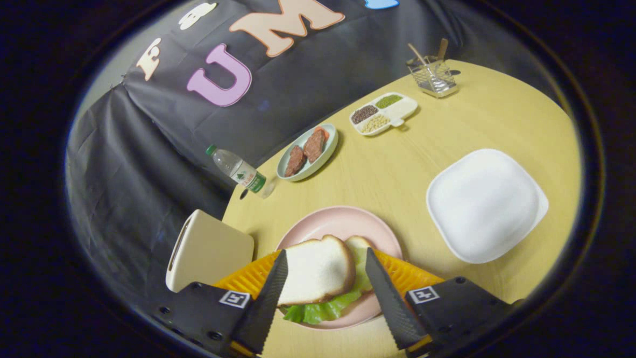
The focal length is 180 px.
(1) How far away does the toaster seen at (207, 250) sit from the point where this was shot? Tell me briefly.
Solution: Depth: 257 millimeters.
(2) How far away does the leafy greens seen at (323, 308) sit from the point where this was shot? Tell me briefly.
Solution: Depth: 153 millimeters.
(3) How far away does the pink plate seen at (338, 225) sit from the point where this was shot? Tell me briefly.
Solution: Depth: 260 millimeters.
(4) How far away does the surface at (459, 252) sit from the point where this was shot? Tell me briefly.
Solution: Depth: 125 millimeters.
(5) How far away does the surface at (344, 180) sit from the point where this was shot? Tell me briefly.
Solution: Depth: 341 millimeters.
